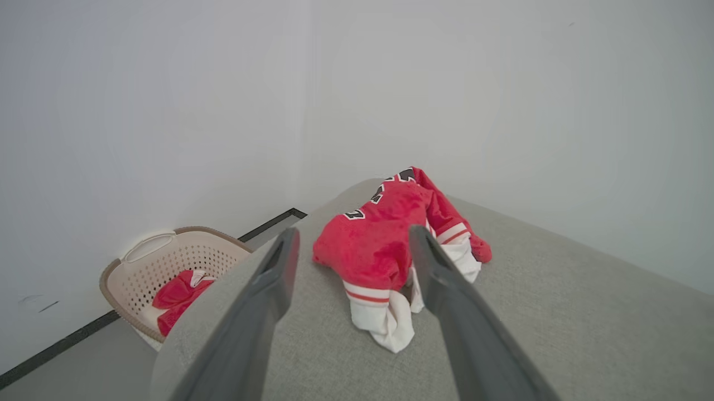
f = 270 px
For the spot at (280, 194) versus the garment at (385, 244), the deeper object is the spot at (280, 194).
